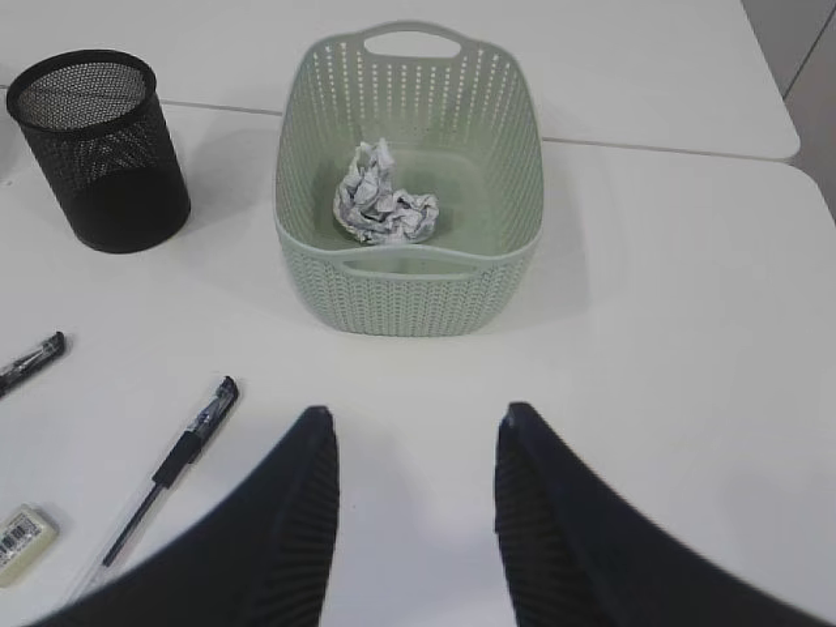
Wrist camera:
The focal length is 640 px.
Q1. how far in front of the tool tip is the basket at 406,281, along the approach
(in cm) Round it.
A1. 21 centimeters

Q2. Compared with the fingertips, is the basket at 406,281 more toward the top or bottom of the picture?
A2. top

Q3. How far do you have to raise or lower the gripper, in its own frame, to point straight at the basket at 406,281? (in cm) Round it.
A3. 6 centimeters down

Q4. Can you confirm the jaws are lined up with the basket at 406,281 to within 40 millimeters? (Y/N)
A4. N

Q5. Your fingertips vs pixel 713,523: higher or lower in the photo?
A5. higher

